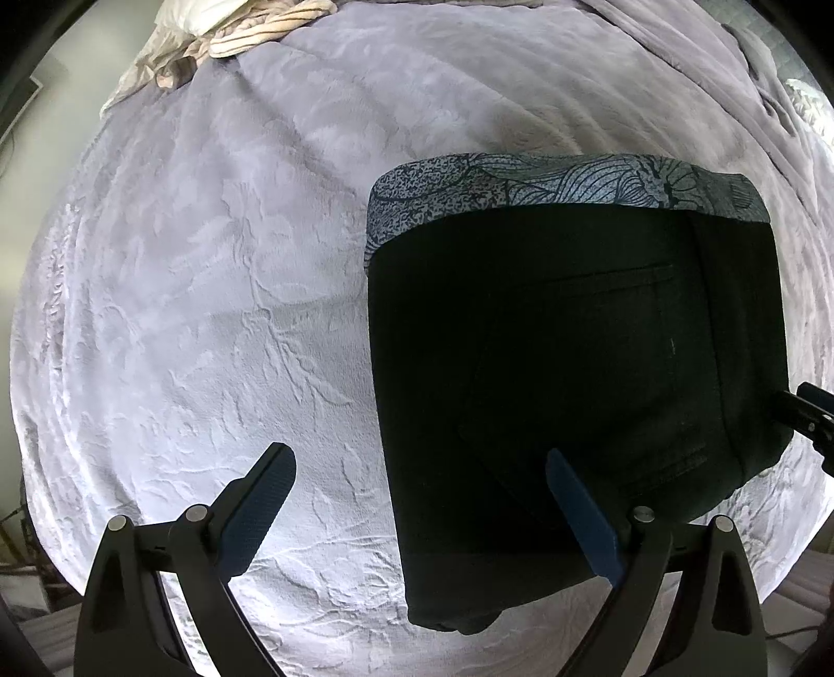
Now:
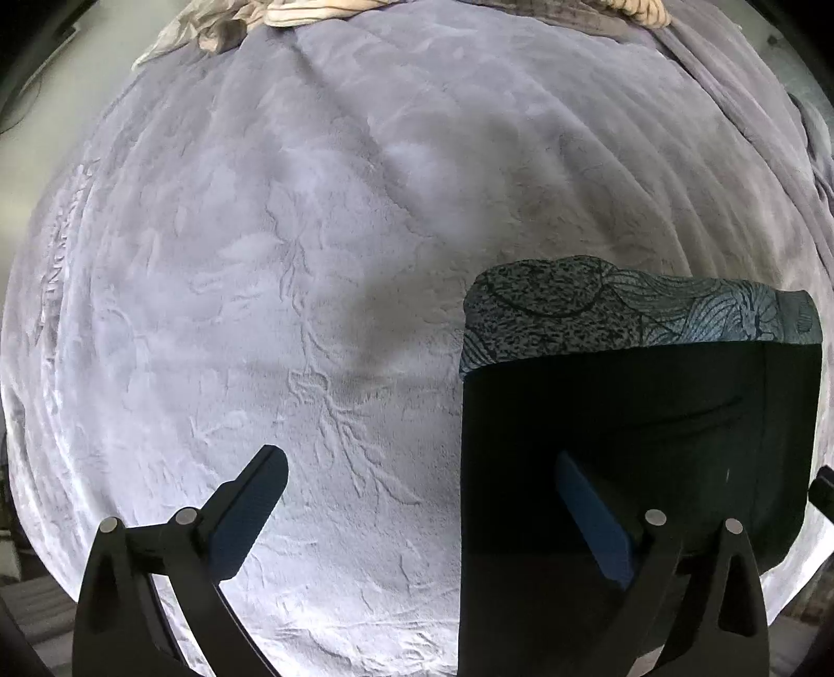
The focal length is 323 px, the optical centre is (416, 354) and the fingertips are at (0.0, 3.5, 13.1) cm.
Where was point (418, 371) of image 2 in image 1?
[338, 290]
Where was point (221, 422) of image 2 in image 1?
[194, 365]
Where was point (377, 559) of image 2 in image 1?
[321, 466]
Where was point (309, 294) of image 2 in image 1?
[255, 252]
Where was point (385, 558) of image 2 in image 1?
[328, 464]
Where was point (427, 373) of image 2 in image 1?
[345, 291]
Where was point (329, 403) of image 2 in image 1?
[272, 329]
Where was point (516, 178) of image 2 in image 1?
[413, 132]
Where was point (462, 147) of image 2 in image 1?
[364, 120]
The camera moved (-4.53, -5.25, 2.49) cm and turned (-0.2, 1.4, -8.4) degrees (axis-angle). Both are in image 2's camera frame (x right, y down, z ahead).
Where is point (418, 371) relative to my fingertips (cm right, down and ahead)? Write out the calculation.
Same point in image 1: (338, 290)
Lens distortion: small
With the camera's turn undone = (338, 290) rotated by (0.2, -1.4, 8.4) degrees = (340, 277)
Disparity in y = 277 - 371 = -94 px
Pixels from centre = 277 - 354 = -77 px
Depth = (focal length * move down - pixels from centre * move ahead) / disparity = (323 * (-5.25) - (-77) * 2.49) / (-94) = (-1695.75 - (-191.73)) / (-94) = -1504.02 / (-94) = 16.0 cm
Right of the camera = (x - centre x) * depth / focal length = (418 - 416) * 16.0 / 323 = 0.1 cm
Down from the camera = (y - centre y) * depth / focal length = (371 - 354) * 16.0 / 323 = 0.8 cm
From the fingertips = (right, down, depth) - fingertips = (0.1, 0.8, 16.0) - (0.0, 3.5, 13.1) = (0.1, -2.7, 2.9) cm
Between the fingers? no
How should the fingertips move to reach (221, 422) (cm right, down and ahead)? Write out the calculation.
Same point in image 1: (194, 365)
Lens distortion: too large to triangulate
Depth by eye: about 15.2 cm
Right of the camera: about -10.8 cm
Down from the camera: about 3.7 cm
From the fingertips = (right, down, depth) - fingertips = (-10.8, 3.7, 15.2) - (0.0, 3.5, 13.1) = (-10.8, 0.2, 2.1) cm
Between the fingers? no
